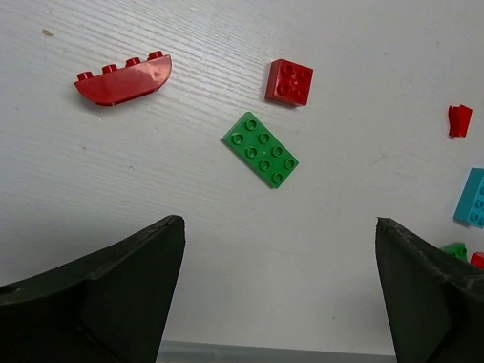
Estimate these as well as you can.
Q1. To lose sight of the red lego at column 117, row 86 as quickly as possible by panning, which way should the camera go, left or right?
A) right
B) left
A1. A

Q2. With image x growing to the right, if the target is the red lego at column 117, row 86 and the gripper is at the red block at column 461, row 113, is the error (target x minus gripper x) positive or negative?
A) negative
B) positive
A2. A

